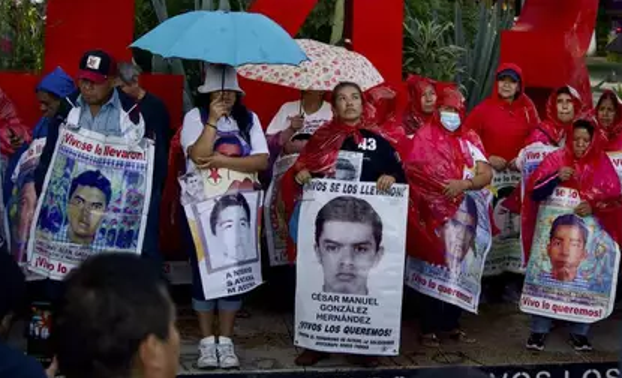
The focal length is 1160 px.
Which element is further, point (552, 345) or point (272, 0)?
point (272, 0)

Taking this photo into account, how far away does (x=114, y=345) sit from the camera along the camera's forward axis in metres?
2.32

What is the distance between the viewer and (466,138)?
6.70 meters

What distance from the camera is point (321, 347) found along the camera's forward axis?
20.2 feet

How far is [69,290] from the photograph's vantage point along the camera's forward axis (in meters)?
2.41

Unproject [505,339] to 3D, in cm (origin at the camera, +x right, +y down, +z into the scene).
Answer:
(116, 90, 700)

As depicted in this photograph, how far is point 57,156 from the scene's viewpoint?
5.96 m

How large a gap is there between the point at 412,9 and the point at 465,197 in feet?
17.2

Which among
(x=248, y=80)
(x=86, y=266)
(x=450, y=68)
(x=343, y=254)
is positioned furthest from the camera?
(x=450, y=68)

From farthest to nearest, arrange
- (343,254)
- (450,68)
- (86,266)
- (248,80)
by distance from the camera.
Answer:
(450,68) → (248,80) → (343,254) → (86,266)

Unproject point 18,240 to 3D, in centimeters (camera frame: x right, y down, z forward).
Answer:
(-165, 29, 657)

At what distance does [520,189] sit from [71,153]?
302cm

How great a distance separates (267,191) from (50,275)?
1589 millimetres

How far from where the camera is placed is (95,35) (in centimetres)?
761

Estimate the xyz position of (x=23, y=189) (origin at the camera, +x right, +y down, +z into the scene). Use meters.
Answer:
(-1.59, 0.00, 6.40)

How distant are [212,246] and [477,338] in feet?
6.07

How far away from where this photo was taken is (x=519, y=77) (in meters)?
7.55

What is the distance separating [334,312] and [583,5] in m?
4.56

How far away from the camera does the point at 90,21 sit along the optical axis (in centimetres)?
758

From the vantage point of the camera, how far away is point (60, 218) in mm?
5959

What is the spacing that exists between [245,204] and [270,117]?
1945 millimetres

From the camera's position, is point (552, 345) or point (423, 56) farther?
point (423, 56)
